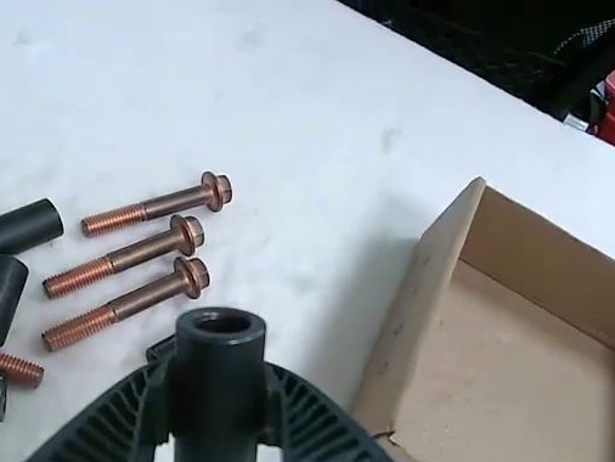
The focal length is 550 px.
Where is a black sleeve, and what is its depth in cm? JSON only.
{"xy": [219, 413], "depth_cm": 12.2}
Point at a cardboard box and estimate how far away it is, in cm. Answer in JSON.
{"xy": [426, 304], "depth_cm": 24.3}
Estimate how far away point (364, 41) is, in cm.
43.3
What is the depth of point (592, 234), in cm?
37.4
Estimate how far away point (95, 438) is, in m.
0.10
